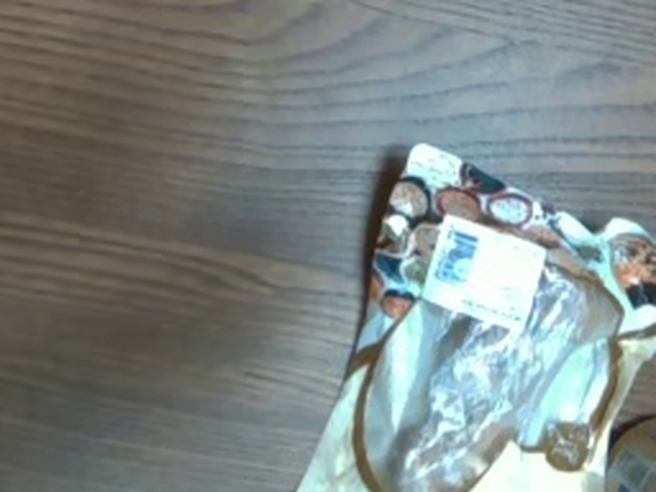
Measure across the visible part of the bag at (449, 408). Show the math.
Physical span ≈ 12.9 cm
Opposite edges: (349, 375), (602, 460)
Span in pixels = √((602 − 349)² + (460 − 375)²) = 267 px
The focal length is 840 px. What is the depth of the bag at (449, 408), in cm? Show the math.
Distance from the camera = focal length × physical span ÷ span in pixels = 840 × 12.9 ÷ 267 = 40.6 cm
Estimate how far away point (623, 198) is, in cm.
40.5
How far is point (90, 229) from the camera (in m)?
0.39
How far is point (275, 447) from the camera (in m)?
0.40
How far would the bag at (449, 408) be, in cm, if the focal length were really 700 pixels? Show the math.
Distance from the camera = focal length × physical span ÷ span in pixels = 700 × 12.9 ÷ 267 = 33.8 cm
